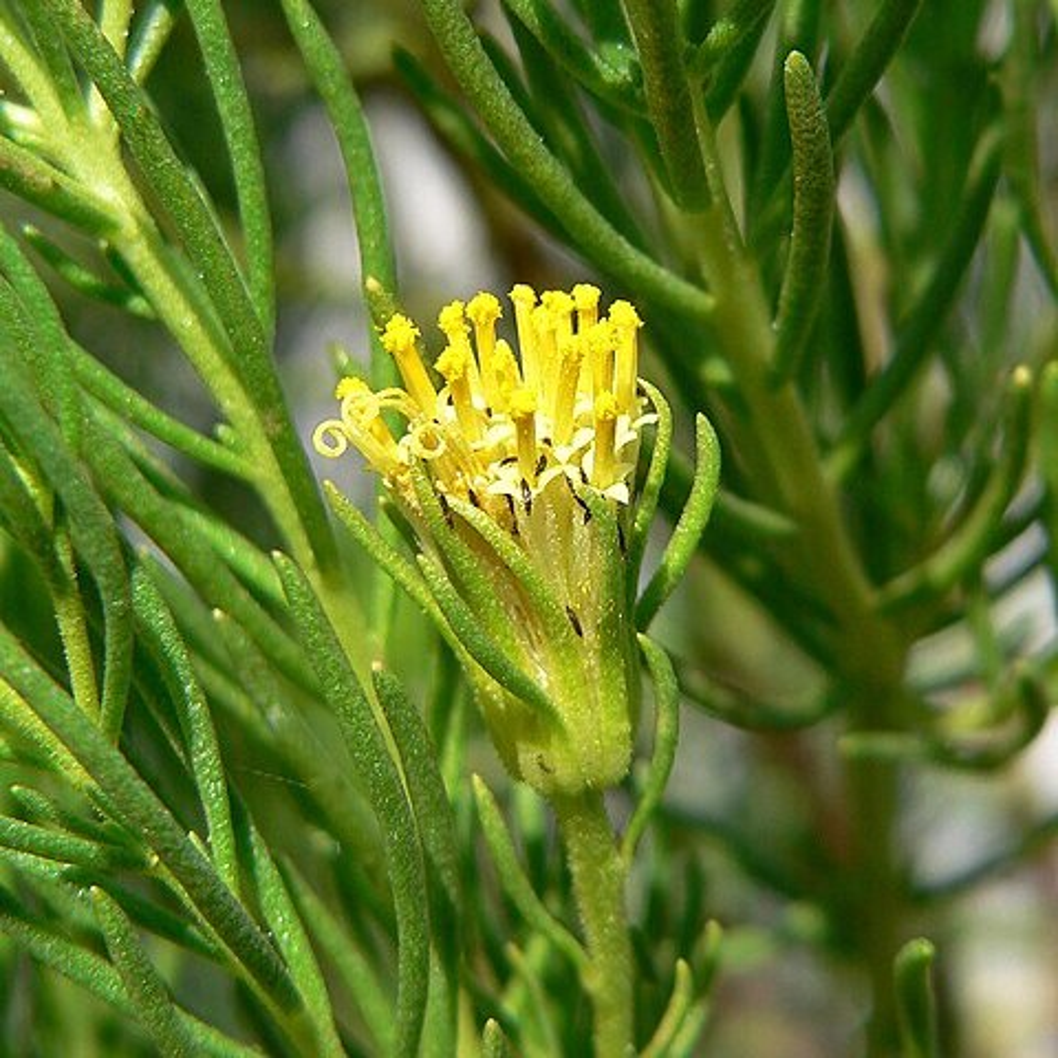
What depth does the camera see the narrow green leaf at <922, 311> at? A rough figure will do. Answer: Approx. 97mm
